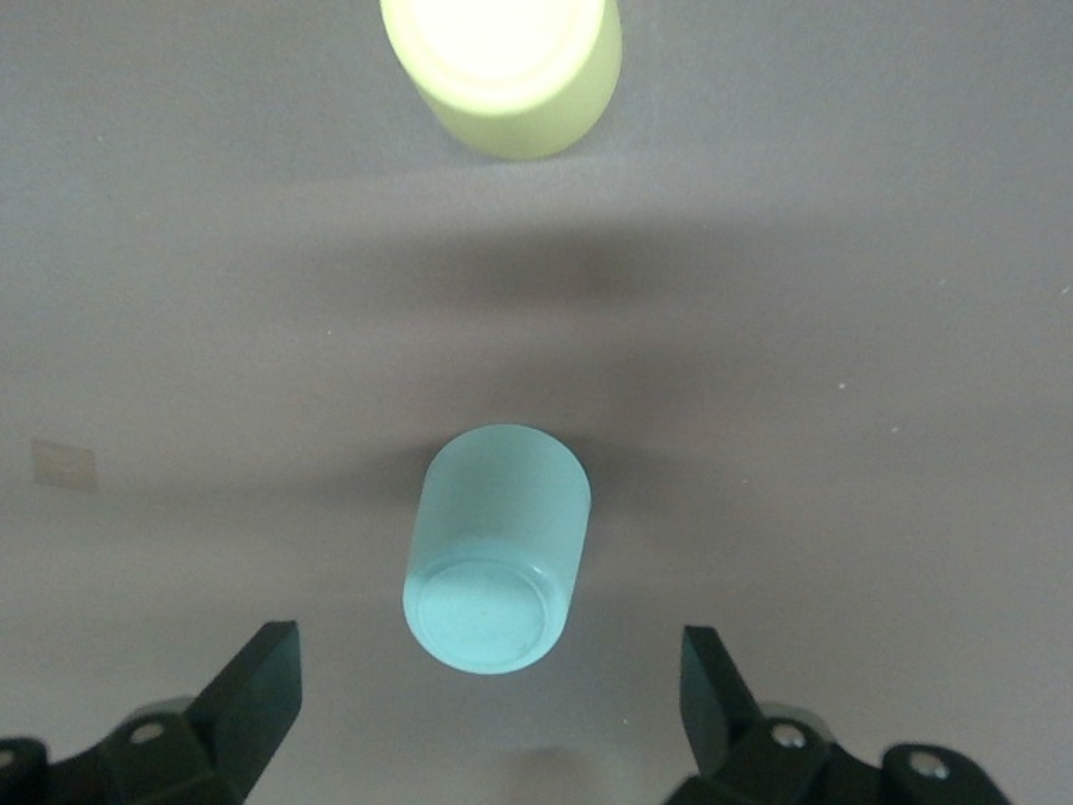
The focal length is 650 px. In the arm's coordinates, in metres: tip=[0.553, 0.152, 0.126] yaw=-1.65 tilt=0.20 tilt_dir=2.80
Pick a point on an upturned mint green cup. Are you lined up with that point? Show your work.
Upturned mint green cup: pixel (497, 545)
Going straight down, the gripper lands at: (516, 526)
Offset right in the image ≈ -0.006 m
Offset up in the image ≈ -0.001 m
Image right, in the arm's axes = (cos(yaw), sin(yaw)) = (cos(-1.65), sin(-1.65)) = (-0.079, -0.997)
Image up, in the arm's axes = (-sin(yaw), cos(yaw)) = (0.997, -0.079)
Move = offset right × image right + offset up × image up = -0.006 × (-0.079, -0.997) + (-0.001) × (0.997, -0.079) = (-0.001, 0.006) m
Goal = tip + move = (0.553, 0.152) + (-0.001, 0.006) = (0.552, 0.158) m
Length of the move = √((-0.001)² + 0.006²) = 0.006 m
Lined up (within 0.02 m)? 0.006 < 0.02, so yes
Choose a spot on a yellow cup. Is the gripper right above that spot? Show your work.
Yellow cup: pixel (500, 67)
Going straight down, the gripper lands at: (516, 526)
Offset right in the image ≈ 0.000 m
Offset up in the image ≈ 0.139 m
Image right, in the arm's axes = (cos(yaw), sin(yaw)) = (cos(-1.65), sin(-1.65)) = (-0.079, -0.997)
Image up, in the arm's axes = (-sin(yaw), cos(yaw)) = (0.997, -0.079)
Move = offset right × image right + offset up × image up = 0.000 × (-0.079, -0.997) + 0.139 × (0.997, -0.079) = (0.139, -0.011) m
Goal = tip + move = (0.553, 0.152) + (0.139, -0.011) = (0.692, 0.141) m
Length of the move = √(0.139² + (-0.011)²) = 0.139 m
Lined up (within 0.02 m)? 0.139 ≥ 0.02, so no
